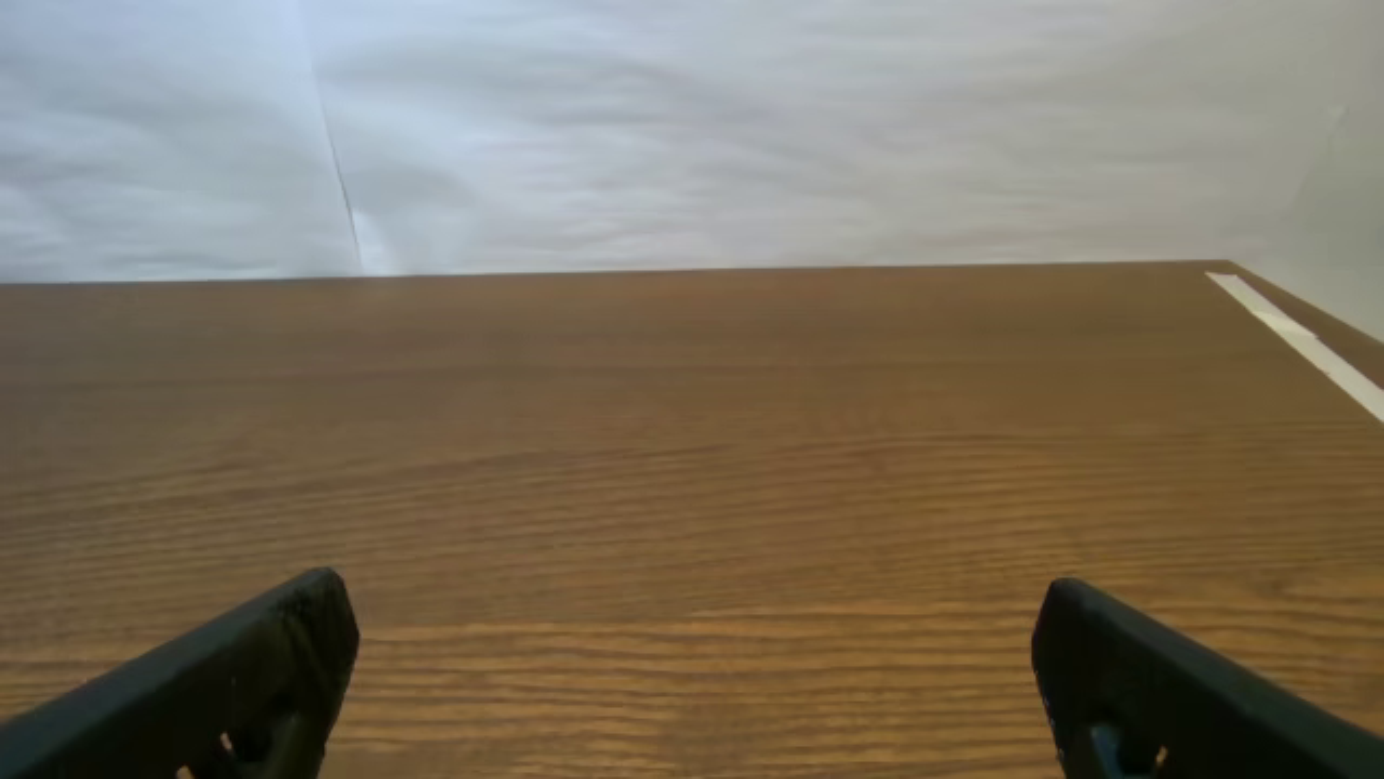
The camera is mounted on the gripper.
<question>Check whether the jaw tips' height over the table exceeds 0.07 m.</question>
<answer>yes</answer>
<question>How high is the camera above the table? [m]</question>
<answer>It's 0.249 m up.</answer>
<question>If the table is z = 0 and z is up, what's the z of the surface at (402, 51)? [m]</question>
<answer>Its height is 0.181 m.</answer>
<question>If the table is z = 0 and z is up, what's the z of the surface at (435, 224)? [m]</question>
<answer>Its height is 0.046 m.</answer>
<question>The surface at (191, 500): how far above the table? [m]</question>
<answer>Its height is 0.000 m.</answer>
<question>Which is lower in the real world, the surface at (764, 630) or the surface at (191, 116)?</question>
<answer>It's the surface at (764, 630).</answer>
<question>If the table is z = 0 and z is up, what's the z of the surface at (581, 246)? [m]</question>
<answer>It's 0.023 m up.</answer>
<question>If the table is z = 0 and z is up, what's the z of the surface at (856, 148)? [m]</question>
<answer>It's 0.104 m up.</answer>
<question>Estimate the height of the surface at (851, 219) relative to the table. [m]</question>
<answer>It's 0.043 m up.</answer>
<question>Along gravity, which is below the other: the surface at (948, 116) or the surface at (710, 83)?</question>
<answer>The surface at (948, 116) is lower.</answer>
